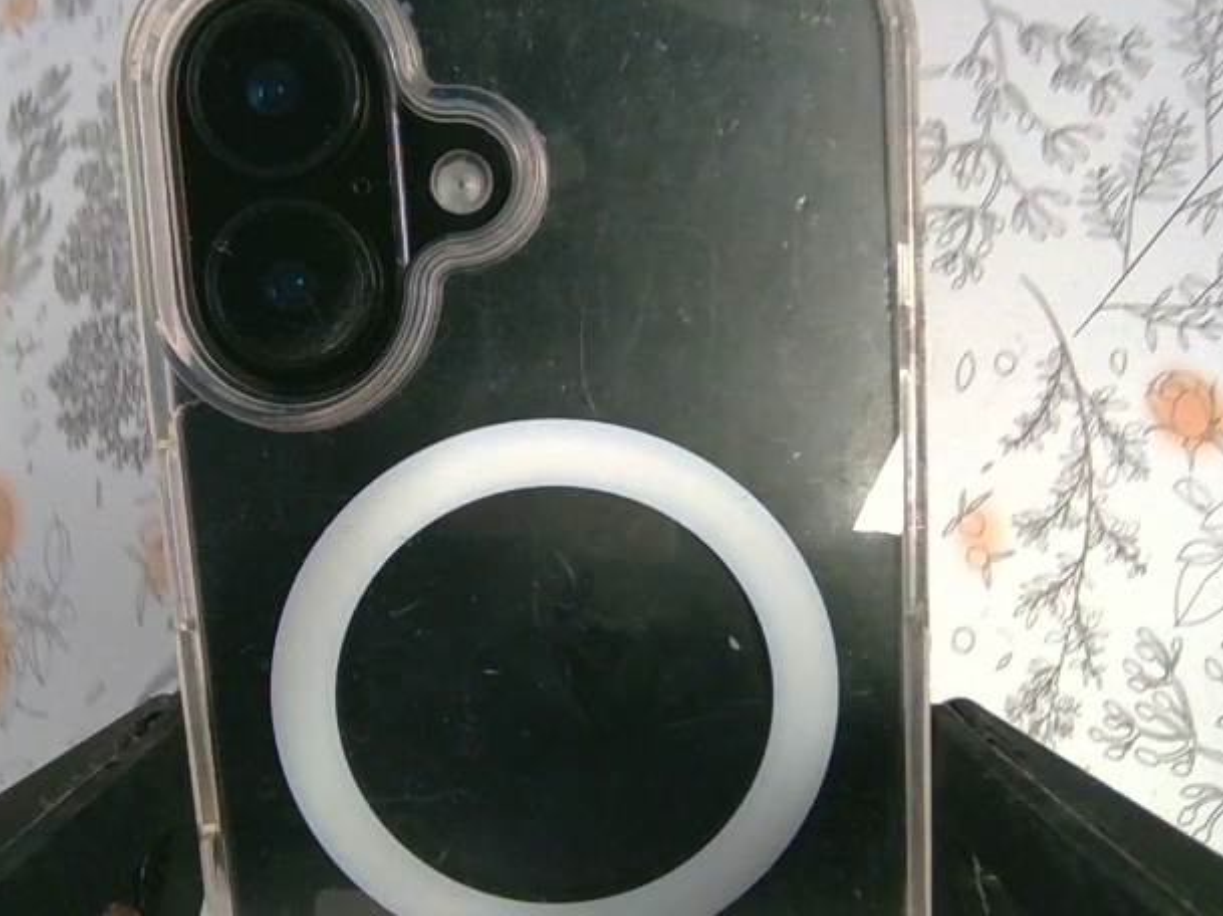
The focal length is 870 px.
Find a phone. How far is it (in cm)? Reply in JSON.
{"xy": [519, 173], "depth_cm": 8.1}
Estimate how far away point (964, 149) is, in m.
0.261
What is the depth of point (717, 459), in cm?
8.2
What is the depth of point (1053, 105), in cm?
26.0
